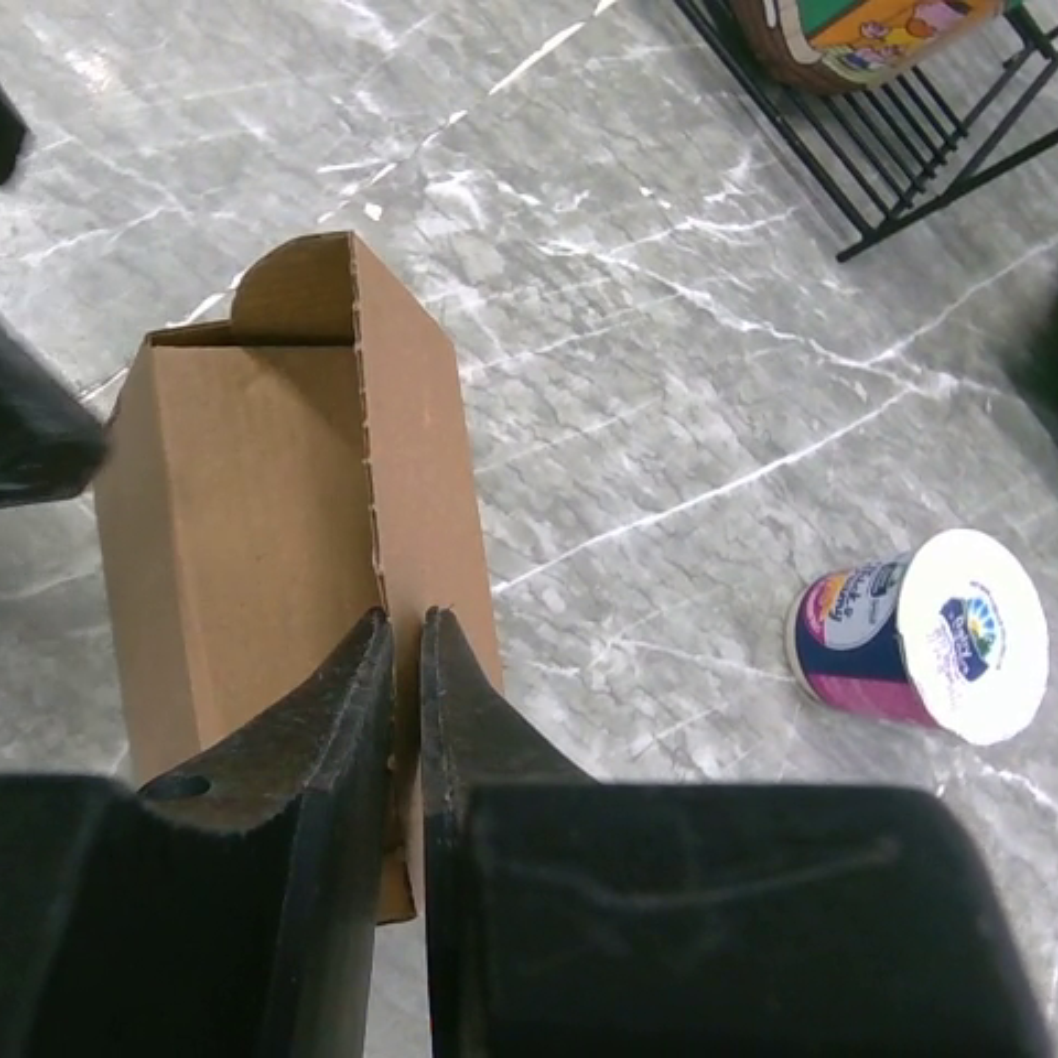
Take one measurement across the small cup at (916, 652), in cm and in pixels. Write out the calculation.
Physical span ≈ 6.8 cm
Edges: (899, 722), (947, 532)
Span in the image = √((947 − 899)² + (722 − 532)²) = 196 px
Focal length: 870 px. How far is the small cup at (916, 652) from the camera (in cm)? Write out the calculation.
Distance from the camera = focal length × physical span / span in the image = 870 × 6.8 / 196 = 30.2 cm
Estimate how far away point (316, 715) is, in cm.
9.6
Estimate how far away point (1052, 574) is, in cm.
41.5
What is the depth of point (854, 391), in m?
0.383
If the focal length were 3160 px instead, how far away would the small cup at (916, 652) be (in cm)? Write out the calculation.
Distance from the camera = focal length × physical span / span in the image = 3160 × 6.8 / 196 = 109.6 cm
